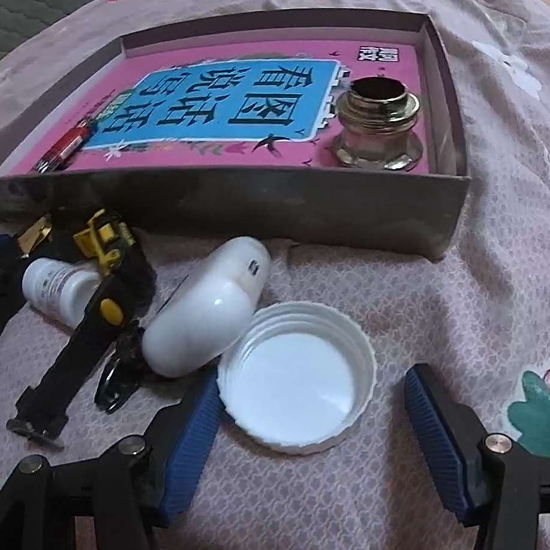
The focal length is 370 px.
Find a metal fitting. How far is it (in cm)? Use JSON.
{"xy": [378, 127], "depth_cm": 14.3}
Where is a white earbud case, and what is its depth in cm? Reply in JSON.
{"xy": [207, 312], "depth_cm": 9.9}
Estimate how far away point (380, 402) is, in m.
0.12
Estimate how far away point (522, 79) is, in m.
0.25
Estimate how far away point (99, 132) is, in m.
0.21
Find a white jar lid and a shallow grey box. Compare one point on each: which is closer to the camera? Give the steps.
White jar lid: pixel (297, 375), depth: about 11.5 cm
Shallow grey box: pixel (225, 211), depth: about 14.3 cm
Comparison: 11.5 < 14.3
Answer: white jar lid
